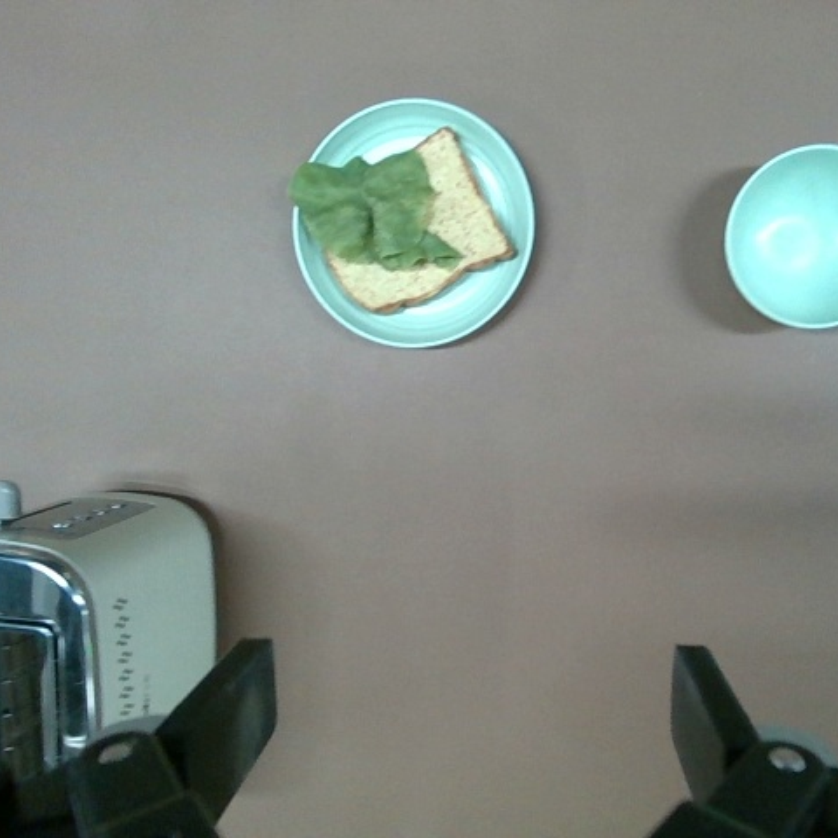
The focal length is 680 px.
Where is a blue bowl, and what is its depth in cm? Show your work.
Position in the image: (819, 222)
Edges: (817, 145), (817, 327)
Span in pixels = 327 - 145 = 182 px
Actual span: about 13.7 cm
Distance = focal length * actual span / span in pixels = 680 * 13.7 / 182 = 51.2 cm
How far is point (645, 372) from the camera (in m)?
0.575
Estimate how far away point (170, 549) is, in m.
0.546
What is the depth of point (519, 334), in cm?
58.0
